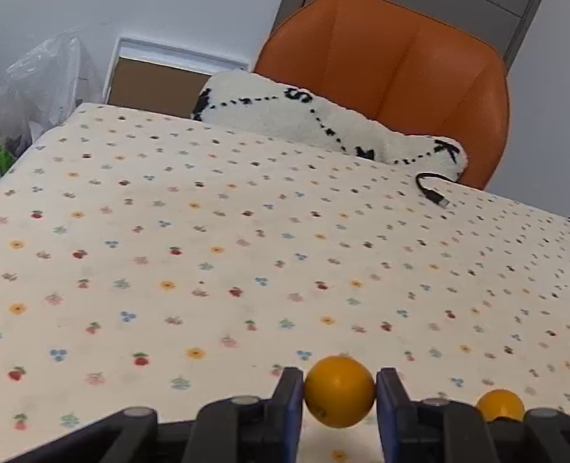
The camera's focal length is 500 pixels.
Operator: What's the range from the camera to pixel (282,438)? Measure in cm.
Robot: 9.8 cm.
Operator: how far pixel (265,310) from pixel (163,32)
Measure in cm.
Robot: 150.7 cm.
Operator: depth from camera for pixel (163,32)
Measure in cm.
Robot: 152.9 cm.
